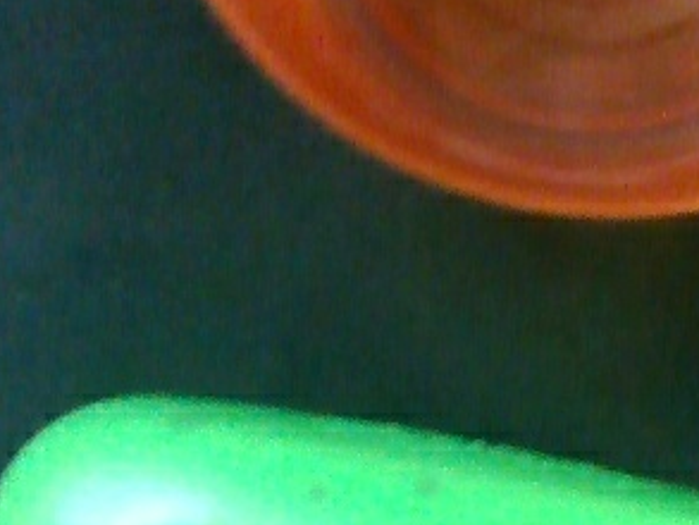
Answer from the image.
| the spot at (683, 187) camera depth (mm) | 187 |
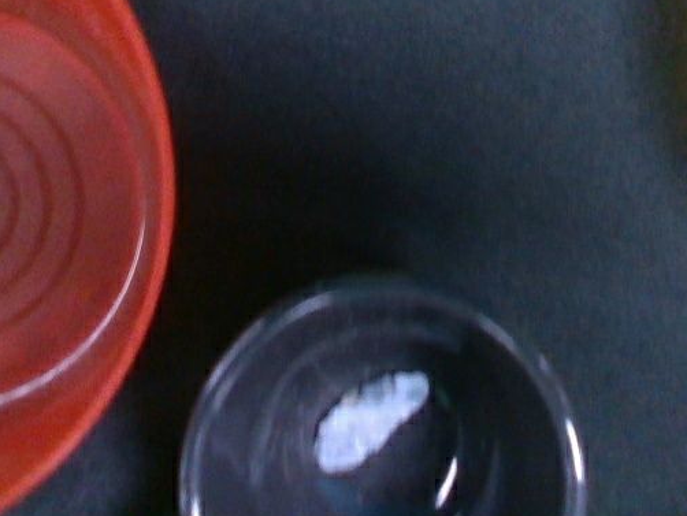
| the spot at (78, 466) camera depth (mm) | 184 |
